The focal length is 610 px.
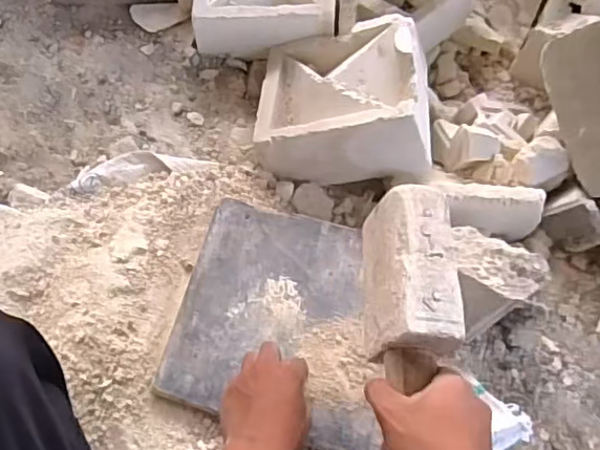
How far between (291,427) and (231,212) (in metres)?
0.287

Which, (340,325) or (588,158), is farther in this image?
(588,158)

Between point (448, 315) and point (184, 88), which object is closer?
point (448, 315)

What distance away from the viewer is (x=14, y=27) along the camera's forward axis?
898 mm

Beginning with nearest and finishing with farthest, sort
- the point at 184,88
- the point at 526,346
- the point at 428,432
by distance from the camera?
the point at 428,432 → the point at 526,346 → the point at 184,88

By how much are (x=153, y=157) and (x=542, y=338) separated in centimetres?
52.1

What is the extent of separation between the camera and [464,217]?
0.779 metres

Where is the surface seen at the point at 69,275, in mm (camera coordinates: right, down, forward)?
(-268, 59, 672)

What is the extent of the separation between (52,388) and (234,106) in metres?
0.590

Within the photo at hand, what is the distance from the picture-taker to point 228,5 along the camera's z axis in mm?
839

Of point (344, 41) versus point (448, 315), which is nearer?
point (448, 315)

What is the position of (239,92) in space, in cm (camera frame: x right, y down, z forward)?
(-9.2, -19.6, 88.4)

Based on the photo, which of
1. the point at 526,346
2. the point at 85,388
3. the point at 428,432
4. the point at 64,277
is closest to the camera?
the point at 428,432

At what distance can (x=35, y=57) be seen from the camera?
2.862 ft

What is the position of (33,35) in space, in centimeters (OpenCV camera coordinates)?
(-42.5, -30.3, 89.2)

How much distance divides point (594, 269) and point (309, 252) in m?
0.373

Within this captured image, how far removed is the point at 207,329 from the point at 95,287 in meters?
0.133

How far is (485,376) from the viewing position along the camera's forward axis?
29.73 inches

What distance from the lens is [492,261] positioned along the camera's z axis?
72.1 cm

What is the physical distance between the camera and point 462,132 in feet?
2.658

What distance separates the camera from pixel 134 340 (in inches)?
25.07

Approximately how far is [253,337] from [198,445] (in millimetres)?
122

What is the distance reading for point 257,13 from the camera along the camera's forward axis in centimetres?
82.7
